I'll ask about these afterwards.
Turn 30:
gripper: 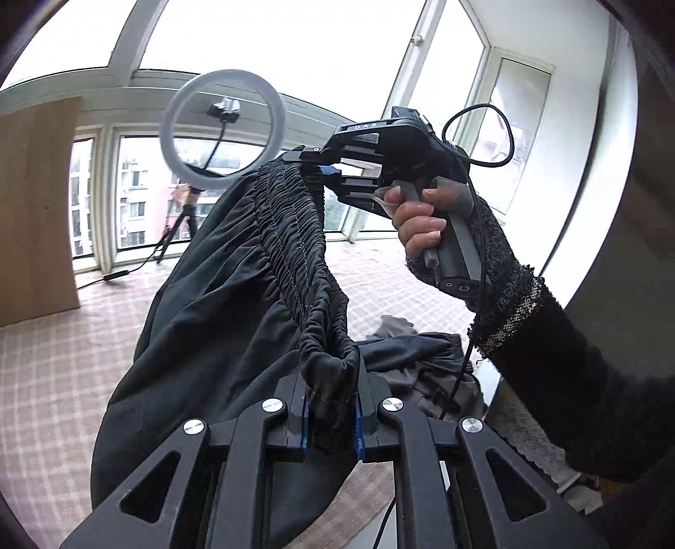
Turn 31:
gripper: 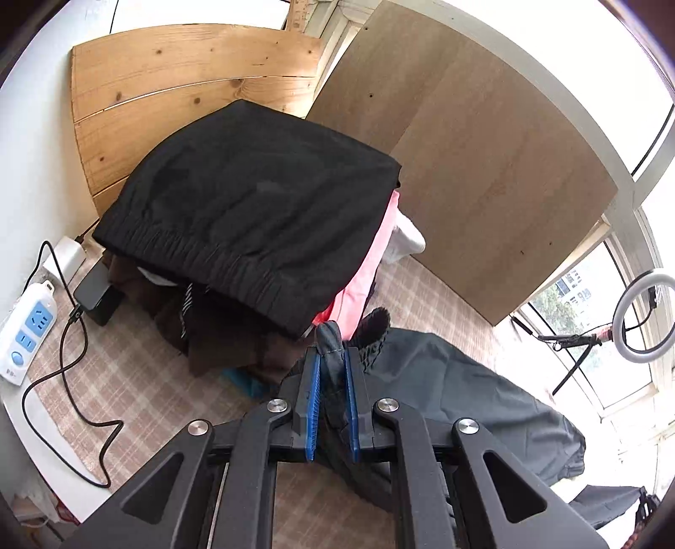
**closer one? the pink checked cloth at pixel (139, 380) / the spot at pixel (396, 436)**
the spot at pixel (396, 436)

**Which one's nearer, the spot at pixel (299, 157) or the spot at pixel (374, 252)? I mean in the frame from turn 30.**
the spot at pixel (299, 157)

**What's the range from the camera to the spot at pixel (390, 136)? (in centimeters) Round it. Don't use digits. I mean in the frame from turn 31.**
thirty-six centimetres

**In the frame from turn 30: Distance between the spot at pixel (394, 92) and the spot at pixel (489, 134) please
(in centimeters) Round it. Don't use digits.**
eighty-five centimetres

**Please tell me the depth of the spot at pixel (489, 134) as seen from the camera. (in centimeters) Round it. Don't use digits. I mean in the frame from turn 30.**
one hundred eighteen centimetres

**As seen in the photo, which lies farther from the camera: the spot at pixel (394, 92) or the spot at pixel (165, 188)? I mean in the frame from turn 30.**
the spot at pixel (394, 92)

